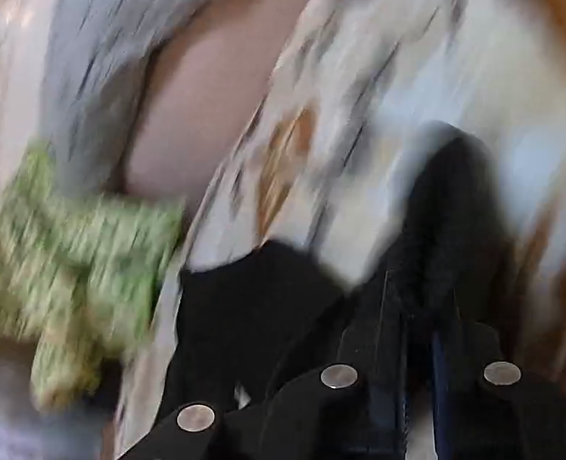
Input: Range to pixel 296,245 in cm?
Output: 34.9
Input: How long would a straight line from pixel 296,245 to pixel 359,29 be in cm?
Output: 17.9
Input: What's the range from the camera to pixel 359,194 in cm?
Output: 28.5
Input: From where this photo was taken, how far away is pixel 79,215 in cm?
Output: 80.4
